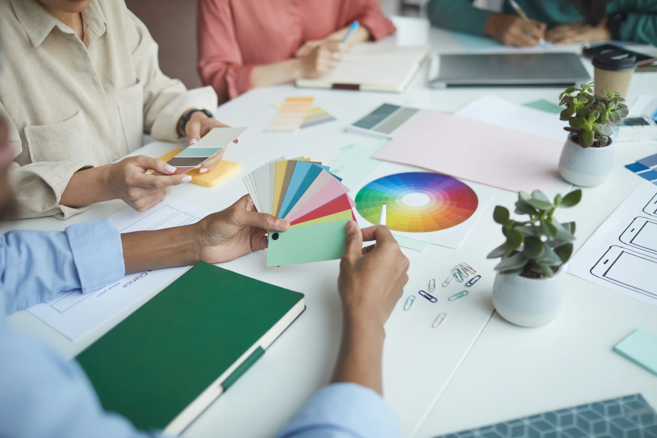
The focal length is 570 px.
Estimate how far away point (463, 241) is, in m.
0.703
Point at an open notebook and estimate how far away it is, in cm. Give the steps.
Pixel: (372, 69)
Opposite edges: (296, 85), (427, 53)
Span in the image = √((427 - 296)² + (85 - 53)²) = 135 px
True span ≈ 27.5 cm
Depth = focal length × true span / span in the image = 570 × 27.5 / 135 = 116.1 cm
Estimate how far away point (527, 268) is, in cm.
57.4
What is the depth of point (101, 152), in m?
0.982
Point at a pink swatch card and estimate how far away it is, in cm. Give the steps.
Pixel: (476, 152)
Opposite edges: (391, 140), (558, 165)
Span in the image = √((558 - 391)² + (165 - 140)²) = 169 px
True span ≈ 25.6 cm
Depth = focal length × true span / span in the image = 570 × 25.6 / 169 = 86.3 cm
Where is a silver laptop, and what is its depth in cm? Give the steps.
Pixel: (506, 69)
Opposite edges: (430, 71), (585, 69)
Span in the image = √((585 - 430)² + (71 - 69)²) = 155 px
True span ≈ 30.3 cm
Depth = focal length × true span / span in the image = 570 × 30.3 / 155 = 111.4 cm
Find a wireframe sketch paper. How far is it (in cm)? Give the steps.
Pixel: (125, 288)
Opposite edges: (60, 331), (190, 204)
Span in the image = √((190 - 60)² + (331 - 204)²) = 182 px
True span ≈ 21.0 cm
Depth = focal length × true span / span in the image = 570 × 21.0 / 182 = 65.8 cm
